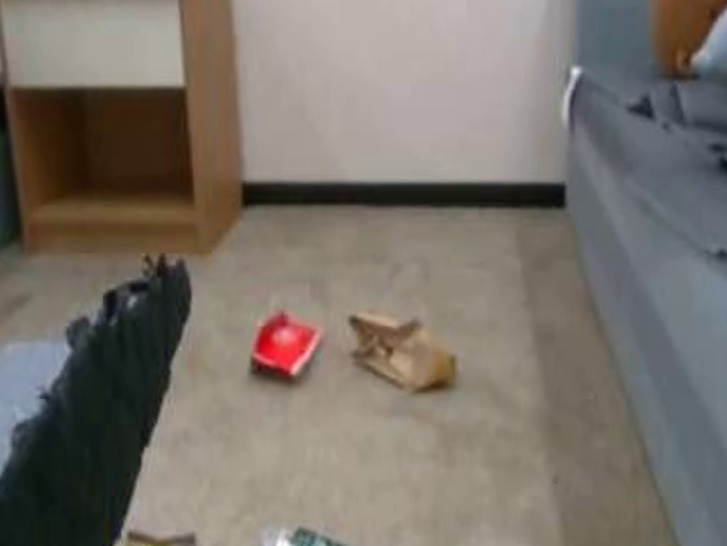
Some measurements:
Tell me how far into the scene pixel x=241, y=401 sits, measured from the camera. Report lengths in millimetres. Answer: Around 1102 millimetres.
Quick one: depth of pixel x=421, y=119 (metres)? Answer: The camera is 1.825 metres from pixel x=421, y=119.
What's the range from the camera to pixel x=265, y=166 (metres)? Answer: That's 1.904 metres.
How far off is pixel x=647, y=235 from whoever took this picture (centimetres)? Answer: I'd estimate 81.2 centimetres.
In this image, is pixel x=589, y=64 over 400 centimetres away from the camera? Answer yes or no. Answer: No
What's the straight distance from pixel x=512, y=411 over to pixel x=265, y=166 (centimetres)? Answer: Best guess: 104.0 centimetres.
